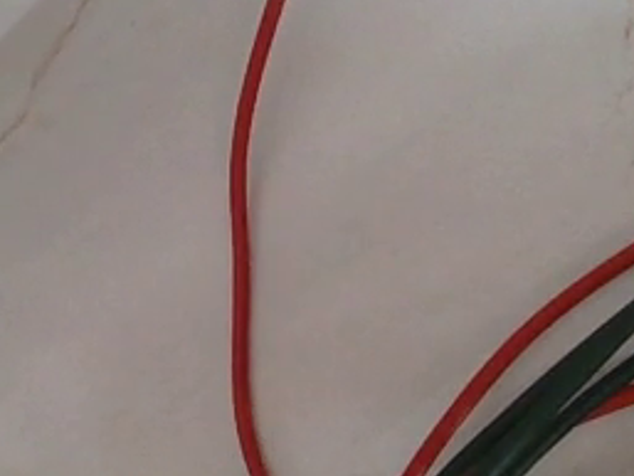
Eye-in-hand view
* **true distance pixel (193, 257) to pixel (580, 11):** 0.084 m
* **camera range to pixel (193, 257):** 0.196 m
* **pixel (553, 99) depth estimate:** 0.175 m
